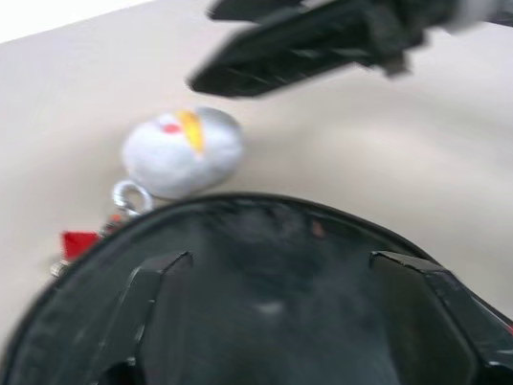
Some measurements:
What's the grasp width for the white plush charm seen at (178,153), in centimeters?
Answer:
4.2 cm
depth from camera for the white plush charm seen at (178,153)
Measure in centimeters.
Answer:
19.2 cm
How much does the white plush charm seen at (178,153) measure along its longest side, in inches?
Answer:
2.5 in
